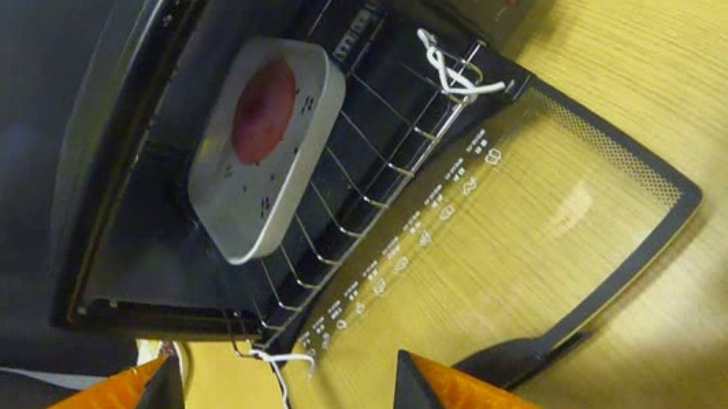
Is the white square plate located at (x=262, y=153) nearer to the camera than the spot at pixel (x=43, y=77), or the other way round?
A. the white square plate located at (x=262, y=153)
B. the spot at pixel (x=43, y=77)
A
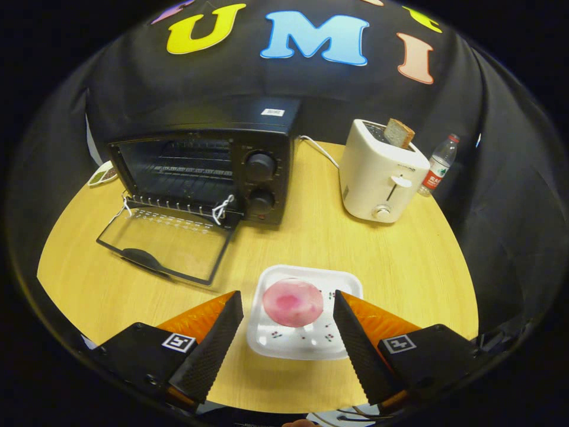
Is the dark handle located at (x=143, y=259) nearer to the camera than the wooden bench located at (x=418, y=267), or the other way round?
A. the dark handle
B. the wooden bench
A
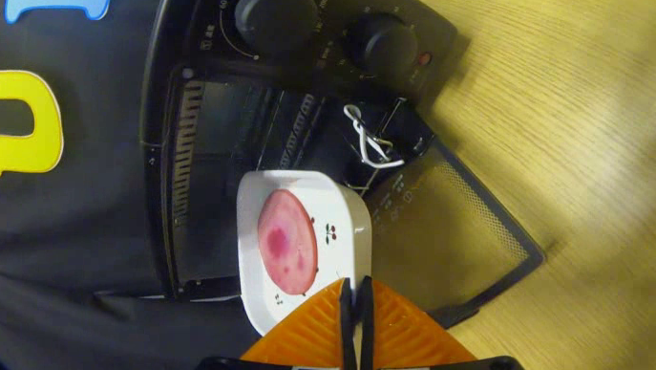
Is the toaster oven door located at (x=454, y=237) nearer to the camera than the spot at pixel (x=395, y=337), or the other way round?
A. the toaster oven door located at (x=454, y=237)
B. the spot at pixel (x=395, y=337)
B
